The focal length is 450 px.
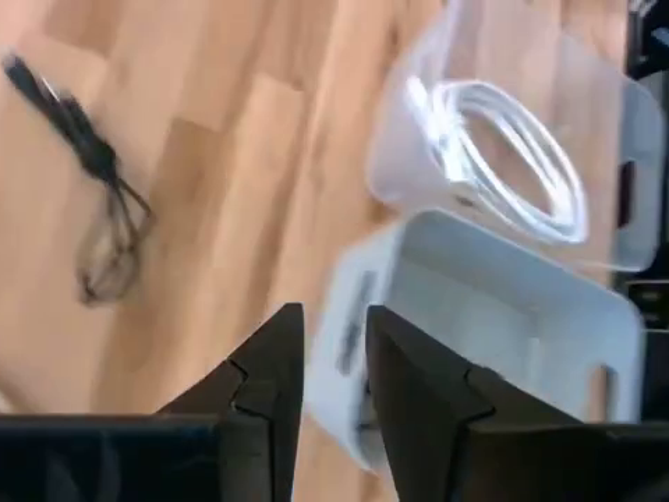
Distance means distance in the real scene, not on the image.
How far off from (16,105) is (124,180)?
2.67 inches

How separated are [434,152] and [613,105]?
0.280 metres

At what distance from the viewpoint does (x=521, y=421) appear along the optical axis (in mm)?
58

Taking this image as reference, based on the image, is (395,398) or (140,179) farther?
(140,179)

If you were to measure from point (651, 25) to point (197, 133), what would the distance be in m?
0.677

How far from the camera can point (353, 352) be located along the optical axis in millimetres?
235

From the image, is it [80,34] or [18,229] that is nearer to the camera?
[18,229]

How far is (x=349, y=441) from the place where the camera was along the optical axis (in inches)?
8.36

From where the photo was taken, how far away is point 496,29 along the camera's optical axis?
407 mm

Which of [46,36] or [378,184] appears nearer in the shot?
[46,36]

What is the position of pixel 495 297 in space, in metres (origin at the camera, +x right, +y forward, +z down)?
(0.123, 0.359, 0.036)

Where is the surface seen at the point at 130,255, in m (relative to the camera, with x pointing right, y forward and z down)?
(-0.116, 0.246, 0.003)

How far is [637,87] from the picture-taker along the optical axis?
488 mm

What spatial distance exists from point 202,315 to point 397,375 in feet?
0.665

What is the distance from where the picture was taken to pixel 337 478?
0.289 m

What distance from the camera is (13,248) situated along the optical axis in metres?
0.222

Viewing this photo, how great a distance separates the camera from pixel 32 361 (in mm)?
220
